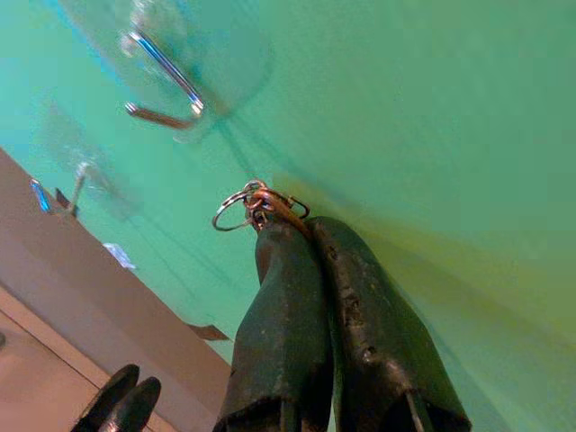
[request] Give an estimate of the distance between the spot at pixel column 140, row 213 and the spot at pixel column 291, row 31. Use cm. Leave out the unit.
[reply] 13.7
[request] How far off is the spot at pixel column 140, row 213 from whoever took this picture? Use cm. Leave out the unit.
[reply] 18.4
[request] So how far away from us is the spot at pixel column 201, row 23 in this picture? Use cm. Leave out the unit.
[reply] 8.5
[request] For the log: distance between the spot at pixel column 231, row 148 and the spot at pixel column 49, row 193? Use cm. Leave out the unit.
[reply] 20.6
